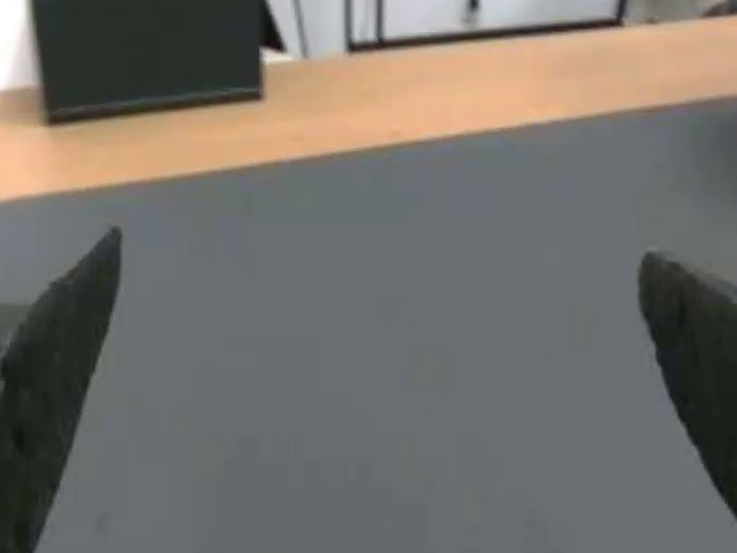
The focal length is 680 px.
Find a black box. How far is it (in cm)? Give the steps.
Pixel: (166, 36)
Endpoints: (36, 43), (259, 17)
Size in the image = sqrt((259 - 36)**2 + (43 - 17)**2) = 225 px
Actual size ~ 19.6 cm
Distance from the camera = focal length * actual size / size in the image = 680 * 19.6 / 225 = 59.2 cm
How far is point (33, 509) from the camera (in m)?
0.099
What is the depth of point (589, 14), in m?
3.374
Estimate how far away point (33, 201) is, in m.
0.485
